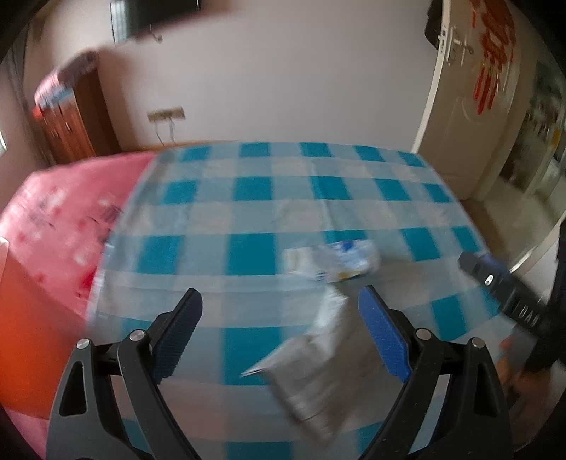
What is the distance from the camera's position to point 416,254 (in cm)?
23.9

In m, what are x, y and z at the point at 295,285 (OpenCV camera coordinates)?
(0.015, 0.053, 0.212)

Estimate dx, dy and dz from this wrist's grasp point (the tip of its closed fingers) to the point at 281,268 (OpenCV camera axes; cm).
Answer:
(0.1, 0.4, 9.3)

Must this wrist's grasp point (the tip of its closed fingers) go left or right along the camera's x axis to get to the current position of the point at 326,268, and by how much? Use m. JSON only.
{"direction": "right", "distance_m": 0.043}

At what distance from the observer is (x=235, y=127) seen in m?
1.36

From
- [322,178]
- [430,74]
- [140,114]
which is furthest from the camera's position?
[140,114]

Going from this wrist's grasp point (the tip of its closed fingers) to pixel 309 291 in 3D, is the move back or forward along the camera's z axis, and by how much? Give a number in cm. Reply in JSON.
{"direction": "forward", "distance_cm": 7.8}

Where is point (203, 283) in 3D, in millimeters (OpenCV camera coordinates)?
(-77, 53, 207)

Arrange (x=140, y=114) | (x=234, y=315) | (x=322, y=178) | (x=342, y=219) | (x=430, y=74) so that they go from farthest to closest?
(x=140, y=114) > (x=430, y=74) > (x=322, y=178) > (x=342, y=219) > (x=234, y=315)

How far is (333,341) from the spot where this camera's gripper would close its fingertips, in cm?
5.9

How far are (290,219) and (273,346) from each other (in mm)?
152

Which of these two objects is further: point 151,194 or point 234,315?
point 151,194

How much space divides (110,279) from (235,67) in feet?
4.43

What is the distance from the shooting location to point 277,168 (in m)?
0.34

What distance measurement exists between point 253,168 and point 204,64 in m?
1.24

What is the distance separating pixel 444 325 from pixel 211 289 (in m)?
0.26

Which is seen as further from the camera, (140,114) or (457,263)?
(140,114)

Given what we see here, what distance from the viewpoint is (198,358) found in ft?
0.52

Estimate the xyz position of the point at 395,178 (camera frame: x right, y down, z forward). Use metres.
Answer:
(0.207, -0.095, 0.342)

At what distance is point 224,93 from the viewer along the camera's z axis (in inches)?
46.07

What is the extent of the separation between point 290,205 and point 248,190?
0.208 feet

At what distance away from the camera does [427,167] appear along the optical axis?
38.7 centimetres

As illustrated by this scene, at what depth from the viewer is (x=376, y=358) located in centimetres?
14.2

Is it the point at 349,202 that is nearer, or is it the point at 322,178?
the point at 349,202

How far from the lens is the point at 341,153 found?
1.239ft

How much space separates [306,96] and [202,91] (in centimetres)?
68.4

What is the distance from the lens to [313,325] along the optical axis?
7.29 inches
